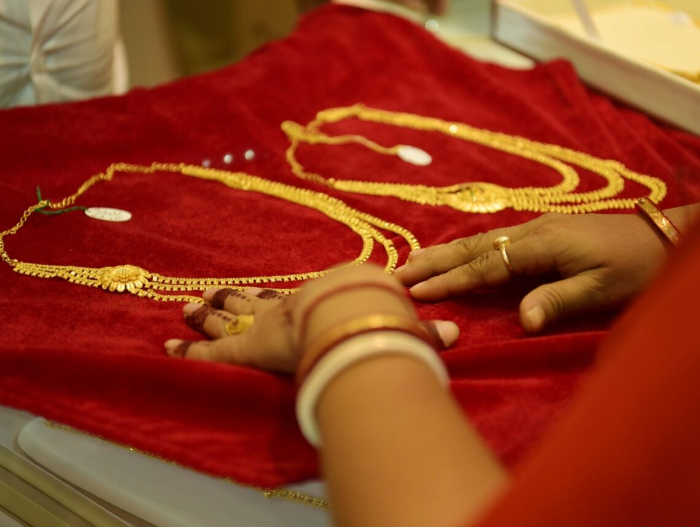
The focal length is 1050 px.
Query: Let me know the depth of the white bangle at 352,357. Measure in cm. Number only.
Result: 45.0
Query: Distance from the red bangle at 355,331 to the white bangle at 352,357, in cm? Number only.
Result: 1.1
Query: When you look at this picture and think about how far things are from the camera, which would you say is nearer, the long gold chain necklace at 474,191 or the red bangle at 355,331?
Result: red bangle
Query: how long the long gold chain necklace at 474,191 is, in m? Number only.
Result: 0.279
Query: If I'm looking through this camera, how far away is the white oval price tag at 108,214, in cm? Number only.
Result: 69.6
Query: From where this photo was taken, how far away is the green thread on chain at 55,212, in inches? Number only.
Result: 27.4
